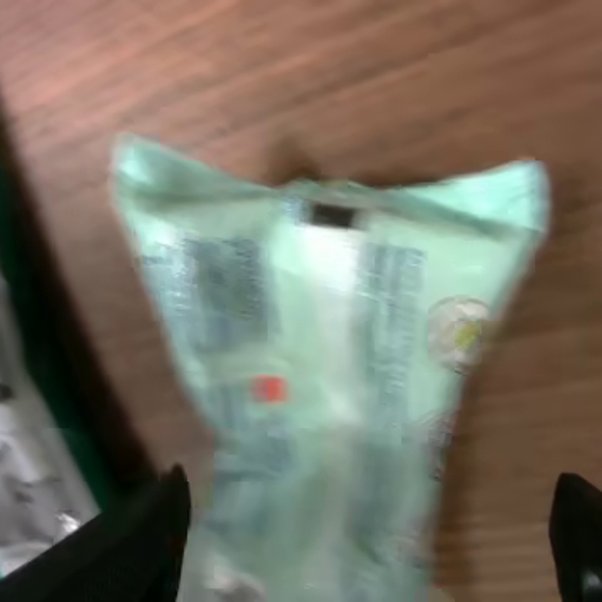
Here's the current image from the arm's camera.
- How far away from the fingertips is the small pale pouch near 326,336 (cm)? Answer in JSON.
- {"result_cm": 2.9}
